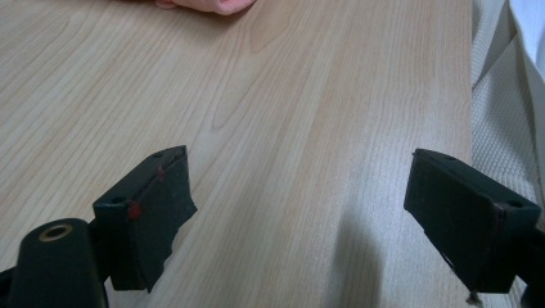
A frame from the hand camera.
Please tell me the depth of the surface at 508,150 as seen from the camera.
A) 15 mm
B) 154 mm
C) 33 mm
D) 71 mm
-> B)
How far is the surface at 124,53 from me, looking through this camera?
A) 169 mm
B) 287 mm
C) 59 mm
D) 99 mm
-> A)
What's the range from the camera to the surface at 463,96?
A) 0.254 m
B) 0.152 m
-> B)
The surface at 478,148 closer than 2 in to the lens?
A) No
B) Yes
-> A)
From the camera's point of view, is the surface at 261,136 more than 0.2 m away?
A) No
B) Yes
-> A)
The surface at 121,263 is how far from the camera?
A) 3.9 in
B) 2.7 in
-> B)
